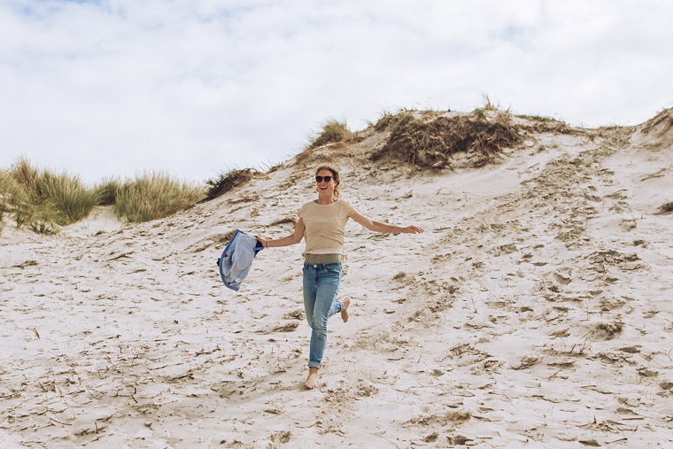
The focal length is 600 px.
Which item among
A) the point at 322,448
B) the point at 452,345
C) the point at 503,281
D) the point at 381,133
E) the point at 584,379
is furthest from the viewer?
the point at 381,133

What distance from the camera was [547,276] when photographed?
676 cm

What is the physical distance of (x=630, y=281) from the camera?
247 inches

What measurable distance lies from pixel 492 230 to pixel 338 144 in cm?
517

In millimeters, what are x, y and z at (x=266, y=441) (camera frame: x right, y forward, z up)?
(-476, 3919, -1462)

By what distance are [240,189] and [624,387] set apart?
28.5ft

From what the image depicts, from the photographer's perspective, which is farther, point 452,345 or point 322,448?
point 452,345

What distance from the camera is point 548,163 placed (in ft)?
34.8

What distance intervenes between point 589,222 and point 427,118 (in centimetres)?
492

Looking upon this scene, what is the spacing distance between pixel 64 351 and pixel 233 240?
7.41ft

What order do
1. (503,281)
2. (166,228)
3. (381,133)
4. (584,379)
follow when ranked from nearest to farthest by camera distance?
(584,379)
(503,281)
(166,228)
(381,133)

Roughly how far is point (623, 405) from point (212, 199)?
9265 millimetres

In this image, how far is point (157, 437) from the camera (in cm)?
403

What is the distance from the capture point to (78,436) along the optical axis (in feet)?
13.4

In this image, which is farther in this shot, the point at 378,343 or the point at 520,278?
the point at 520,278

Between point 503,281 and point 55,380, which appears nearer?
point 55,380

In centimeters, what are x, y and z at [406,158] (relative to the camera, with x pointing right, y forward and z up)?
(130, 1149, 121)

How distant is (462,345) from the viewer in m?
5.45

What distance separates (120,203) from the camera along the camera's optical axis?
42.8 feet

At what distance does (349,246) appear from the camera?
347 inches

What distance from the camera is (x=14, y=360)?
5.64 metres

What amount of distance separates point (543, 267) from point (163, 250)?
19.4ft

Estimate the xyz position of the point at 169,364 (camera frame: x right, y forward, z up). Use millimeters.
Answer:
(-1564, 5466, -1313)
